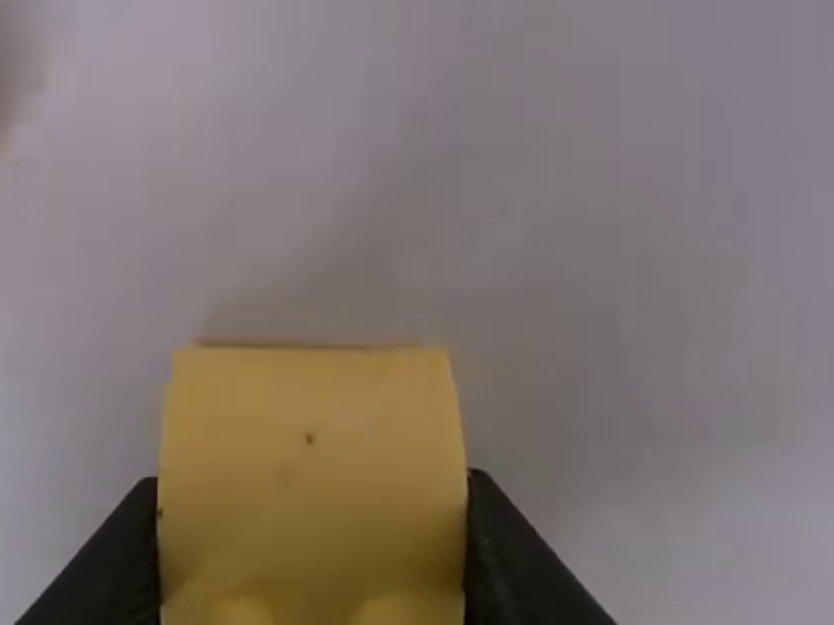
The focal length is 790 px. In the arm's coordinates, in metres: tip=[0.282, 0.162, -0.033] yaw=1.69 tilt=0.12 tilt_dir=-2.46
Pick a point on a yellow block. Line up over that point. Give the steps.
Yellow block: at (312, 464)
Where the gripper would land: (309, 518)
Offset right in the image ≈ 0.001 m
Offset up in the image ≈ 0.017 m
Image right, in the arm's axes = (cos(yaw), sin(yaw)) = (cos(1.69), sin(1.69)) = (-0.119, 0.993)
Image up, in the arm's axes = (-sin(yaw), cos(yaw)) = (-0.993, -0.119)
Move = offset right · image right + offset up · image up = 0.001 · (-0.119, 0.993) + 0.017 · (-0.993, -0.119) = (-0.017, -0.001) m
Goal = tip + move = (0.282, 0.162) + (-0.017, -0.001) = (0.265, 0.161) m
Length of the move = √((-0.017)² + (-0.001)²) = 0.017 m
Lined up before moving (within 0.02 m)? 0.017 < 0.02, so yes
